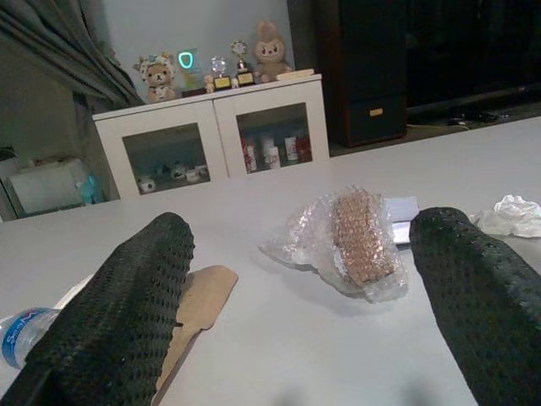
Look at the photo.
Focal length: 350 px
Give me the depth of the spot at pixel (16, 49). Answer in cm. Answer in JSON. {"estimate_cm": 111}
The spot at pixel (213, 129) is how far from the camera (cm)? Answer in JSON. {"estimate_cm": 108}
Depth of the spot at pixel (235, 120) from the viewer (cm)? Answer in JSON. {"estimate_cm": 109}
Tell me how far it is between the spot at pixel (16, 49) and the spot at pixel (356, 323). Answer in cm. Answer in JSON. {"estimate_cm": 137}
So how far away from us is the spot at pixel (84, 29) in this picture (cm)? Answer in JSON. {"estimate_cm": 112}
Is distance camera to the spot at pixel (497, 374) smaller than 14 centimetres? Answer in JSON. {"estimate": true}
